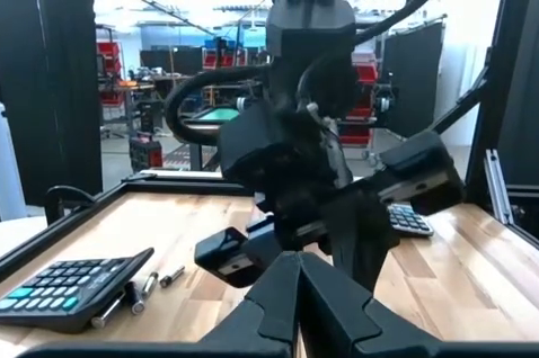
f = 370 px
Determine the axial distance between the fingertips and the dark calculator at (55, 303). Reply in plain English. Depth-wise, along the approach, the dark calculator at (55, 303) lies in front of the fingers by 21 cm.
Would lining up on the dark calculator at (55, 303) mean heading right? nope
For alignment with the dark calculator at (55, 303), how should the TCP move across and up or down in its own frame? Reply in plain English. The sideways and vertical offset from the gripper's axis to the dark calculator at (55, 303) is 22 cm to the left and 16 cm down.
